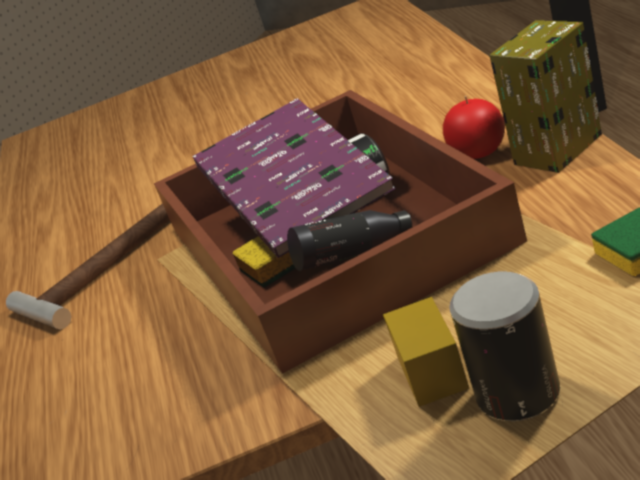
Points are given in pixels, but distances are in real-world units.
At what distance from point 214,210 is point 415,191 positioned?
285 millimetres

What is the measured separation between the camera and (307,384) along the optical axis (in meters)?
0.953

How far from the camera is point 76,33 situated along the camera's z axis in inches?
150.93

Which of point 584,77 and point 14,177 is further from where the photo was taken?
point 14,177

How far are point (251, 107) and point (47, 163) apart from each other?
0.373 metres

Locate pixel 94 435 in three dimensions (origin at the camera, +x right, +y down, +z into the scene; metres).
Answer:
(-0.230, 0.199, 0.991)

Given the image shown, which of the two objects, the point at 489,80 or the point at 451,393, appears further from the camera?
the point at 489,80

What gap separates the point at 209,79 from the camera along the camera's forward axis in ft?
5.853

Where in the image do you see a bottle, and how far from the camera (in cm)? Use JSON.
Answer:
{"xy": [343, 237], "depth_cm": 103.2}

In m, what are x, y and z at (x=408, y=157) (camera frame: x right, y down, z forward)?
(0.111, -0.104, 1.220)

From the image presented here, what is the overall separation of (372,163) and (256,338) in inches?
9.73

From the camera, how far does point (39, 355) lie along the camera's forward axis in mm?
1153

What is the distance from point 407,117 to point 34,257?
1.862 ft

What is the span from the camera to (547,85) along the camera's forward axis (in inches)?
43.06

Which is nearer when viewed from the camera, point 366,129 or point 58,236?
point 366,129

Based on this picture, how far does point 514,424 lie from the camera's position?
32.45 inches

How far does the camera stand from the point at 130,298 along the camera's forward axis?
120.1 centimetres

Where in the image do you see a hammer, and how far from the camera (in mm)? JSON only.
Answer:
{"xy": [84, 274], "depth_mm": 1250}

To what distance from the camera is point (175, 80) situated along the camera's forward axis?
1837mm
